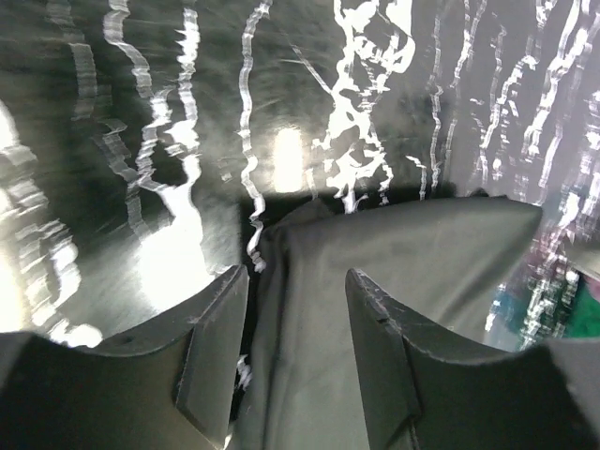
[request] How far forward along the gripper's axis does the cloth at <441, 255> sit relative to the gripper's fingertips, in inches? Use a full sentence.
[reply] Depth-wise, along the approach, the cloth at <441, 255> lies in front of the fingers by 3.3 in.
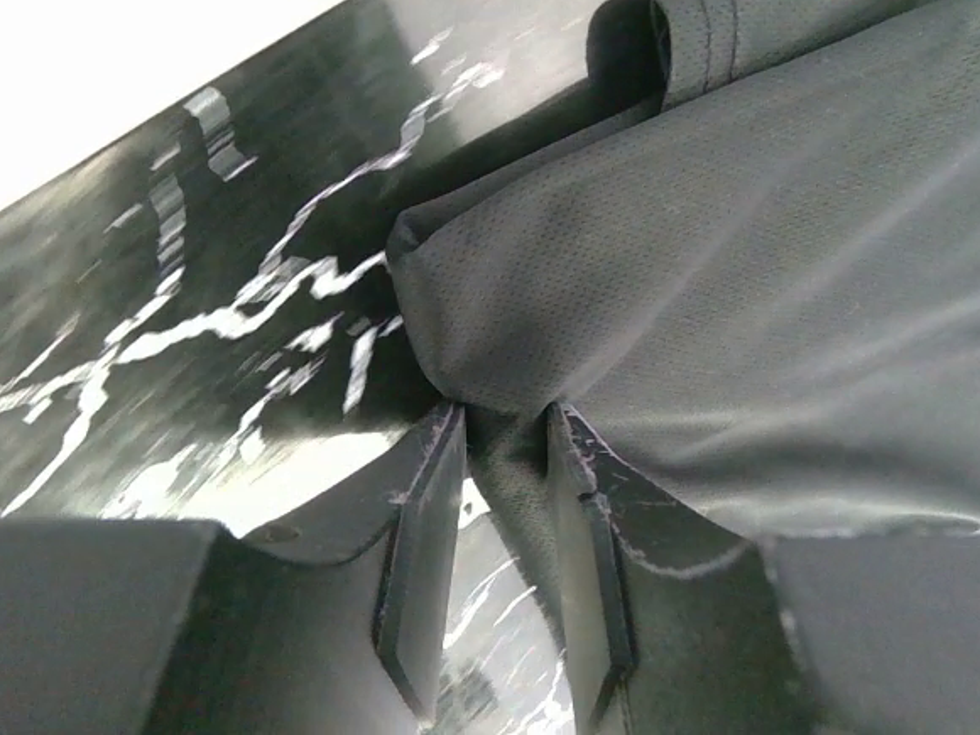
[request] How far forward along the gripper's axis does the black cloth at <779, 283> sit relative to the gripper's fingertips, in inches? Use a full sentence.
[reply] Depth-wise, along the approach, the black cloth at <779, 283> lies in front of the fingers by 1.3 in.
